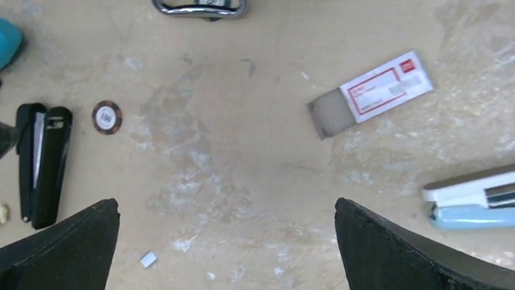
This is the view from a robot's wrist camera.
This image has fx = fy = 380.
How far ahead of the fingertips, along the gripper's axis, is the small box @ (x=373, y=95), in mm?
191mm
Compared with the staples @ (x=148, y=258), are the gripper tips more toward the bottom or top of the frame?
Top
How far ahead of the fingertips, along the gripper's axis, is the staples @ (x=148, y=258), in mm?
138mm
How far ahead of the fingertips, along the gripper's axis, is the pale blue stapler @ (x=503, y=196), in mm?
104mm
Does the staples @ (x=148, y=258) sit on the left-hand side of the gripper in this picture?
Yep
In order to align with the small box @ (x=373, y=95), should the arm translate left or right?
Right
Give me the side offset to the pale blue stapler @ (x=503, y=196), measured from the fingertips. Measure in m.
0.227m to the right
